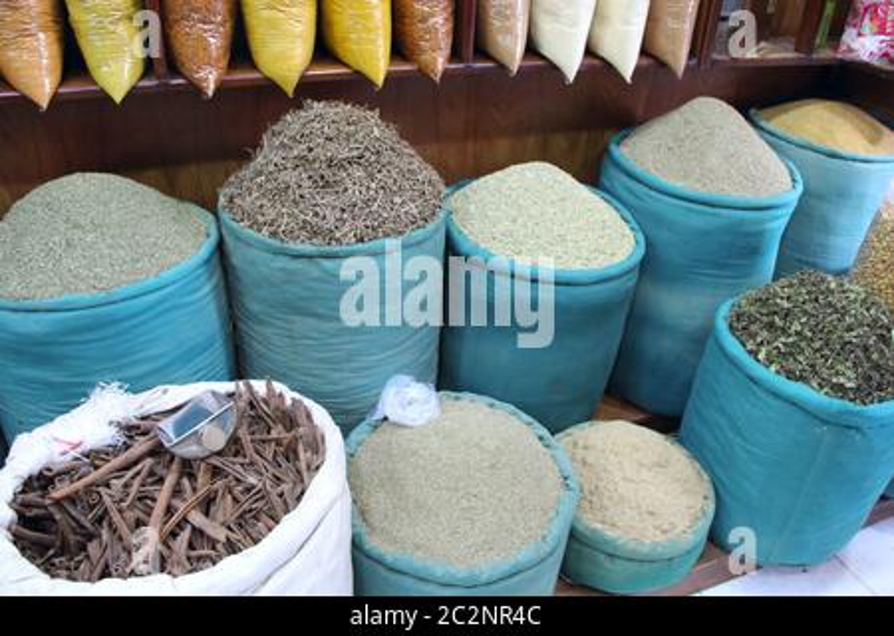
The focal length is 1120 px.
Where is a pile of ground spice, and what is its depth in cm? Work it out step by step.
Location: (332, 179)
Edges: (225, 183), (440, 179)
Apparent size = √((440 - 225)² + (183 - 179)²) = 215 px
Actual size ≈ 32.7 cm
Depth = focal length × actual size / apparent size = 1120 × 32.7 / 215 = 170.3 cm
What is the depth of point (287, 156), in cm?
170.5
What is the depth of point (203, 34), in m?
1.64
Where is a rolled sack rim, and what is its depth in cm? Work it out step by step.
Location: (489, 569)
Edges: (354, 545), (579, 493)
Apparent size = √((579 - 354)² + (545 - 493)²) = 231 px
Actual size ≈ 32.0 cm
Depth = focal length × actual size / apparent size = 1120 × 32.0 / 231 = 155.2 cm
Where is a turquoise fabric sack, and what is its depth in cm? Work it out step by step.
Location: (686, 273)
Edges: (648, 410), (708, 195)
Apparent size = √((708 - 648)² + (410 - 195)²) = 223 px
Actual size ≈ 40.6 cm
Depth = focal length × actual size / apparent size = 1120 × 40.6 / 223 = 203.9 cm
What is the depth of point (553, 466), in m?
1.72
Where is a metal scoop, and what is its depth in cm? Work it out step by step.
Location: (199, 426)
Edges: (165, 446), (233, 406)
Apparent size = √((233 - 165)² + (446 - 406)²) = 79 px
Actual size ≈ 10.4 cm
Depth = focal length × actual size / apparent size = 1120 × 10.4 / 79 = 147.4 cm
